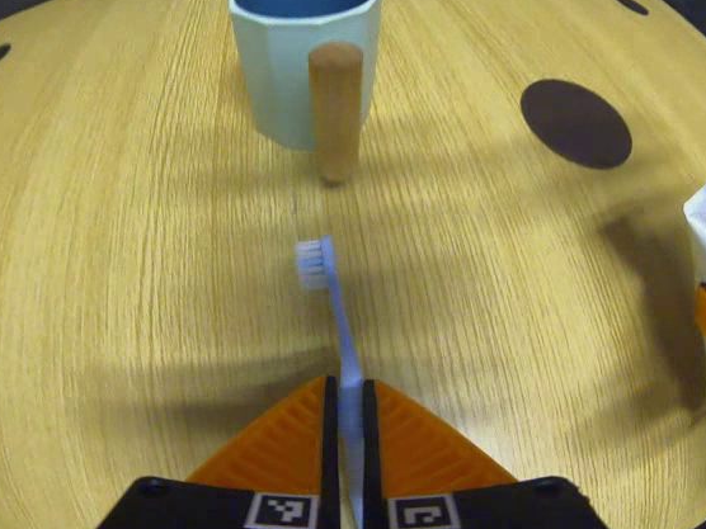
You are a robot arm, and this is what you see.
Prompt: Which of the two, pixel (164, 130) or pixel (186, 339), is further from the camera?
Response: pixel (164, 130)

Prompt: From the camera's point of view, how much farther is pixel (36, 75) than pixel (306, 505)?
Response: roughly 8.0 in

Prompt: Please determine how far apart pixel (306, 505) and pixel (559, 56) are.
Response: roughly 16.3 in

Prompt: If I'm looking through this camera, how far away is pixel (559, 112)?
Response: roughly 10.7 in

